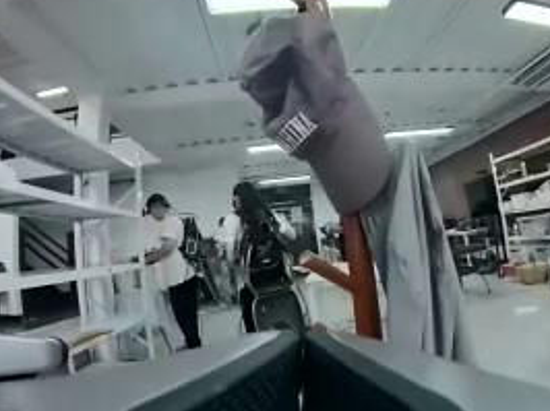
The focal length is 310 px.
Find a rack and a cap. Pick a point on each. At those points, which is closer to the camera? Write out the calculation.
Rack: pixel (513, 174), depth ≈ 439.7 cm
Cap: pixel (321, 118), depth ≈ 33.9 cm
Compare the depths: 33.9 < 439.7
Closer: cap
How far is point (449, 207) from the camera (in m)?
6.156
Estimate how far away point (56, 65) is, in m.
2.250
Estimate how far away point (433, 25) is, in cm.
279.3
